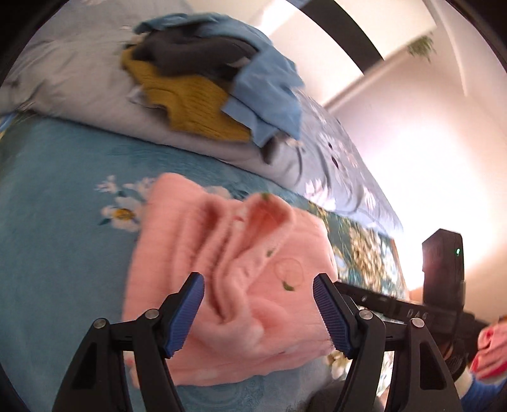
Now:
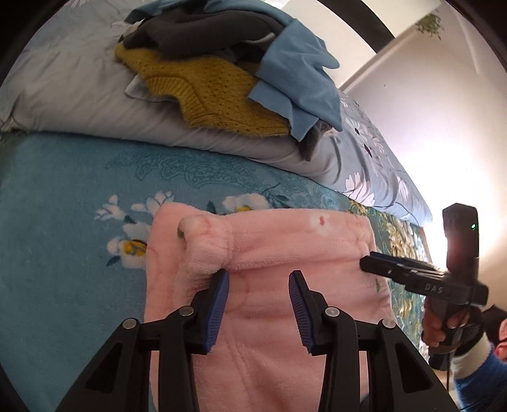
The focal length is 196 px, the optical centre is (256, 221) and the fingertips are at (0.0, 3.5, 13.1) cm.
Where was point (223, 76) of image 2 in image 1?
[203, 92]
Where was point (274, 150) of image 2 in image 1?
[238, 153]
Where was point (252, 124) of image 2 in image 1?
[222, 131]
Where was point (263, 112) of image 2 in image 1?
[231, 123]
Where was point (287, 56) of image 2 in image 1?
[255, 77]
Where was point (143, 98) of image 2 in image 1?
[141, 104]
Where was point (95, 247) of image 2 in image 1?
[92, 210]
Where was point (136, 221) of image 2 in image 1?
[126, 195]
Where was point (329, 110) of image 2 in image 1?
[290, 123]
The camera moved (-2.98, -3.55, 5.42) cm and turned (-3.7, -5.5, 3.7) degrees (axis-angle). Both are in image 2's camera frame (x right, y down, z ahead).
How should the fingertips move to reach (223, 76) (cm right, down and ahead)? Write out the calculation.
In image 1: (203, 92)
Lens distortion: too large to triangulate
Depth by eye ≈ 17.3 cm
Right of the camera ≈ -3.6 cm
Down from the camera ≈ -16.3 cm
From the fingertips = (right, down, depth) - fingertips = (-3.6, -16.3, 17.3) - (0.0, 3.5, 13.1) = (-3.6, -19.8, 4.2) cm
Between the fingers? no
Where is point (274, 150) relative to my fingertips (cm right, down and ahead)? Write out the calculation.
In image 1: (238, 153)
Lens distortion: too large to triangulate
Depth by eye ≈ 24.2 cm
Right of the camera ≈ 2.4 cm
Down from the camera ≈ -9.3 cm
From the fingertips = (right, down, depth) - fingertips = (2.4, -9.3, 24.2) - (0.0, 3.5, 13.1) = (2.4, -12.8, 11.1) cm
Between the fingers? no
